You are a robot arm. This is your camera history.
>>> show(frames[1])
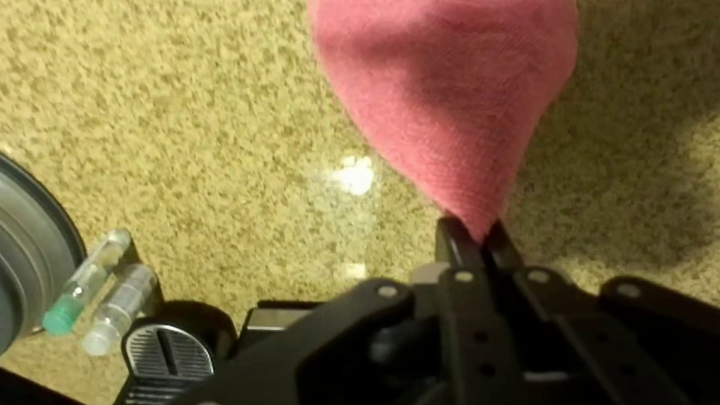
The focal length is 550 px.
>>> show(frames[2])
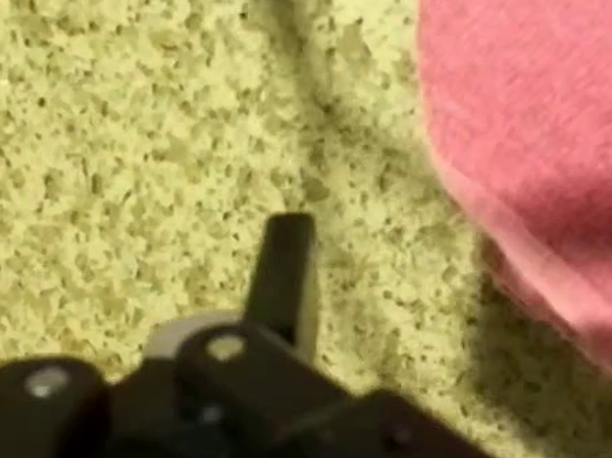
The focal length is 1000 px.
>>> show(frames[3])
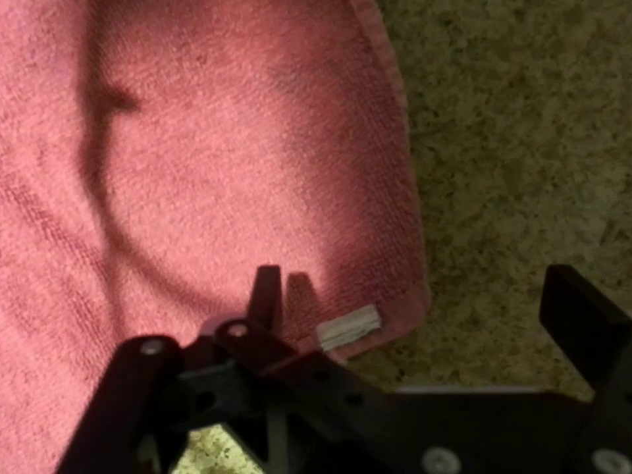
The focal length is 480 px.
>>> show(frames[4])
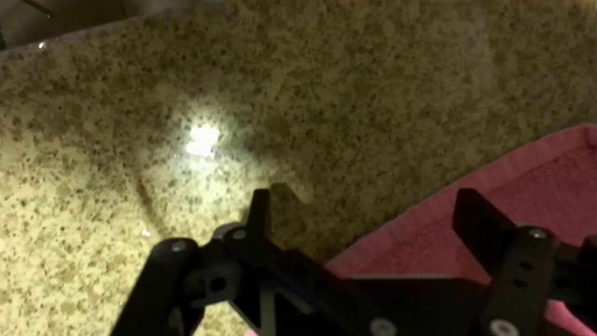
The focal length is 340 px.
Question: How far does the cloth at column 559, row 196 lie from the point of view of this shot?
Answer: 18.6 cm

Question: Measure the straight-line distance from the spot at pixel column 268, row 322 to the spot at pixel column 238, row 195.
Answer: 8.9 cm

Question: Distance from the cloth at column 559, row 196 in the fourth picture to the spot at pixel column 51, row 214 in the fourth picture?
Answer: 26.8 cm

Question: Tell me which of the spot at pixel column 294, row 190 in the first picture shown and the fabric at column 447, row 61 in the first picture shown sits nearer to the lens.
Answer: the fabric at column 447, row 61 in the first picture shown

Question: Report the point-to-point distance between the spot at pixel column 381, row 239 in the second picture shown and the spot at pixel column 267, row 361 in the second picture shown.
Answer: 14.3 cm

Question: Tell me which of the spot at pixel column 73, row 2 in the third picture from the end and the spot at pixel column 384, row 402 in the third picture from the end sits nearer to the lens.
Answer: the spot at pixel column 384, row 402 in the third picture from the end

